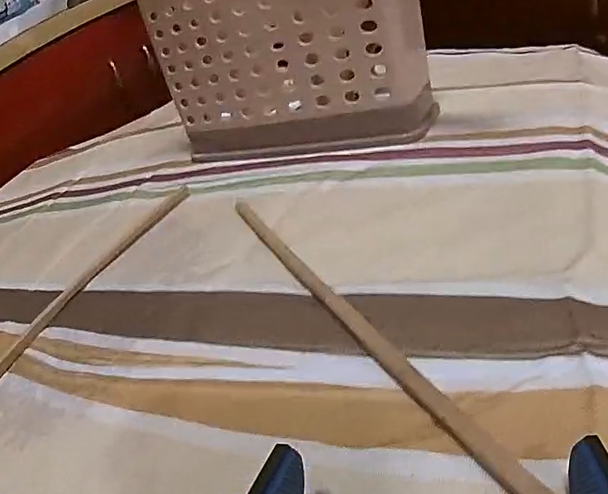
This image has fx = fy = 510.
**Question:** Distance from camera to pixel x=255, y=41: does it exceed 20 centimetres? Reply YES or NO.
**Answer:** YES

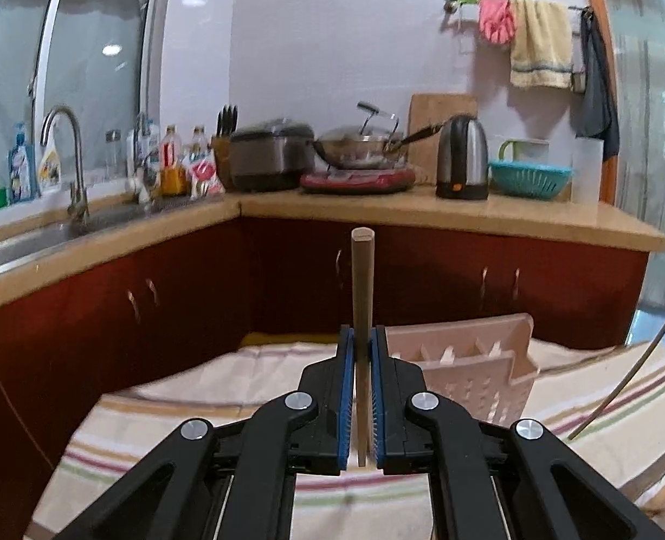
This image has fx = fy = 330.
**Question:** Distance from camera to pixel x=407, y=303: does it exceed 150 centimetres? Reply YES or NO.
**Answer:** NO

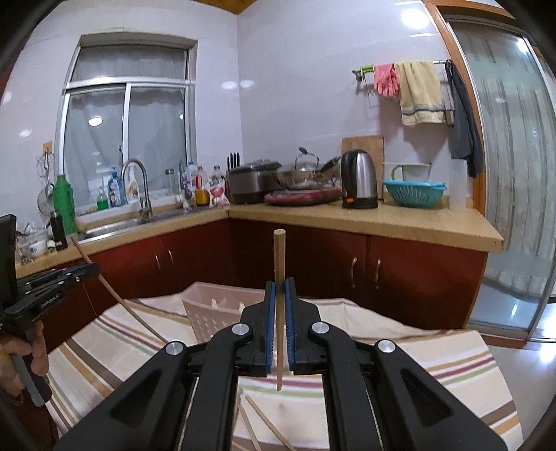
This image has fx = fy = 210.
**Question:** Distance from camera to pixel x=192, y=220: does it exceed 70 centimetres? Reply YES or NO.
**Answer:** YES

